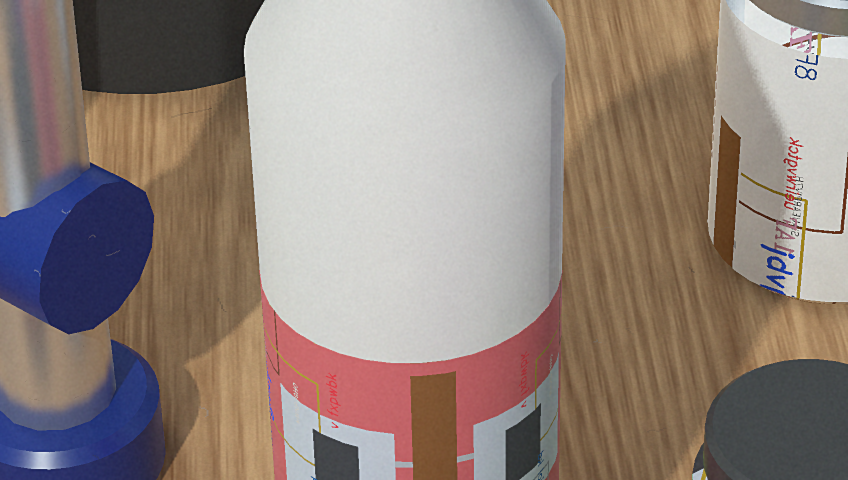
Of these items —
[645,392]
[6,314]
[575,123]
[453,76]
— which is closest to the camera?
[453,76]

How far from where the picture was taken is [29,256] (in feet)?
2.824

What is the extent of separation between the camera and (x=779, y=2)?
0.948 m

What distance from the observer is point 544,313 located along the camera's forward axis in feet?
2.565

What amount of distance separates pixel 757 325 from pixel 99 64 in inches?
11.79

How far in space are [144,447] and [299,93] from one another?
9.61 inches

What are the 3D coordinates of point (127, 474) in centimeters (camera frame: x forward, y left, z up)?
(93.0, 10.1, -7.9)

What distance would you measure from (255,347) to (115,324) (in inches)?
2.15

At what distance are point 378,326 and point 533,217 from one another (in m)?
0.052

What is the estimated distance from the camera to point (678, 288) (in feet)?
3.380

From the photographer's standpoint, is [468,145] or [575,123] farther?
[575,123]

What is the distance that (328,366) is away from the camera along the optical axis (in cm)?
77.4

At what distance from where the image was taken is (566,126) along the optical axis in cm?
111.2

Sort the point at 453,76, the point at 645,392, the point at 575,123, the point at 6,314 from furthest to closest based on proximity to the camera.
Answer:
1. the point at 575,123
2. the point at 645,392
3. the point at 6,314
4. the point at 453,76

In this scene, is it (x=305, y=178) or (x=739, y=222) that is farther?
(x=739, y=222)

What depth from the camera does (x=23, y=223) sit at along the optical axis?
863 mm

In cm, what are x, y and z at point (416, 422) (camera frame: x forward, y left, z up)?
(77.8, 0.2, -5.2)

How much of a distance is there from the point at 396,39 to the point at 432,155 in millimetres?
32

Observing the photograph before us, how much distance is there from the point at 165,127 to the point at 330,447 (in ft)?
1.143

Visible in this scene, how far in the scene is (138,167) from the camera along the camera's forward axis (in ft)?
3.595

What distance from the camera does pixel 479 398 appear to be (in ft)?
2.554

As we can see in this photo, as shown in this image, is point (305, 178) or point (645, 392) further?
point (645, 392)

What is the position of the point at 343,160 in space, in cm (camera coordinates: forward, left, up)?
(72.4, 2.1, 2.1)
